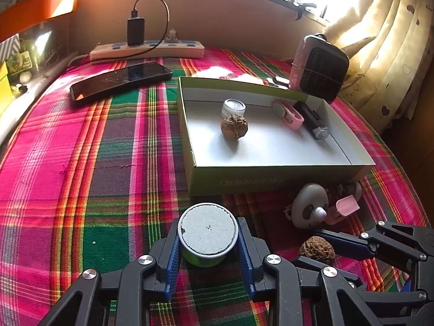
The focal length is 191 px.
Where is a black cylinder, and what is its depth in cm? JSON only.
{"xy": [312, 119], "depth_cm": 23.8}
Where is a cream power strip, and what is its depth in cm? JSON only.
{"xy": [147, 52], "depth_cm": 32.4}
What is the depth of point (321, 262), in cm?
10.8
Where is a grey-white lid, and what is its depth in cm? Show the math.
Position in the image: (207, 234)
Edges: (181, 232), (234, 226)
Apparent span = sqrt((234 - 181)**2 + (232 - 226)**2) = 53 px
Real span ~ 3.0 cm
Distance = focal length * real span / apparent span = 191 * 3.0 / 53 = 10.8 cm
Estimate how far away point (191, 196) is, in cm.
15.2
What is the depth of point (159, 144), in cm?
18.2
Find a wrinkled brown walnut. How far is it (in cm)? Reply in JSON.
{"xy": [233, 126], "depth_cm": 18.4}
